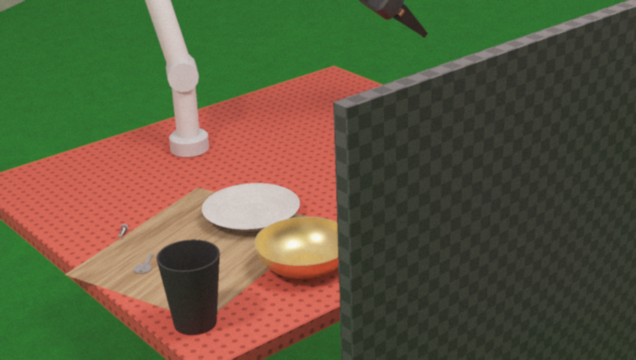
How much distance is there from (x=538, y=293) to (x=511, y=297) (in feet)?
0.16

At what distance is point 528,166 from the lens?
1.15 metres

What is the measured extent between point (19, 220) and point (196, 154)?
36.8 cm

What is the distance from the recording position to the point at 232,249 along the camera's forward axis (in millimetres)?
1686

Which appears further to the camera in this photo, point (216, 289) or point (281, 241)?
point (281, 241)

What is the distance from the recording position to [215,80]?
415.2cm

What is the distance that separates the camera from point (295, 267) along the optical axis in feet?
5.07

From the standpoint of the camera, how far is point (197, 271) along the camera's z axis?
1.41 meters

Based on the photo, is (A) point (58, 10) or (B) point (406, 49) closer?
(B) point (406, 49)

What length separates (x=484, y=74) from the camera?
1.05m

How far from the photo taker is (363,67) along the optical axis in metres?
4.22

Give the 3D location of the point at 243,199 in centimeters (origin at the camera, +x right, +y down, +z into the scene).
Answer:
(-13.1, 3.4, 182.6)

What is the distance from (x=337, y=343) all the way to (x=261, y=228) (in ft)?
2.85

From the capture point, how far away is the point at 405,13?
191.3 centimetres

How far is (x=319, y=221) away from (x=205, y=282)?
0.30m

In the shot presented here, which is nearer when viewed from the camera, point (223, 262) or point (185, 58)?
point (223, 262)

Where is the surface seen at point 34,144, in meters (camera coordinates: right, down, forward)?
(-0.997, -0.125, 3.653)
